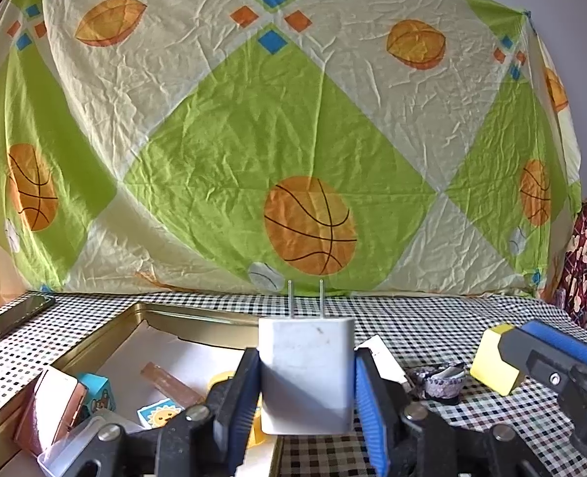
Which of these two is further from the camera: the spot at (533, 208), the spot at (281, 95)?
The spot at (533, 208)
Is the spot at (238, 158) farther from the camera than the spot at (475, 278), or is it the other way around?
The spot at (475, 278)
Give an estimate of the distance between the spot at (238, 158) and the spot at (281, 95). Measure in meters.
0.121 meters
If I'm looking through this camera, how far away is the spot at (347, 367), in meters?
0.103 meters
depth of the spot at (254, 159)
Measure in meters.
0.443 meters
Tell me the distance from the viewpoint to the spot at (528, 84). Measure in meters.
0.497 meters
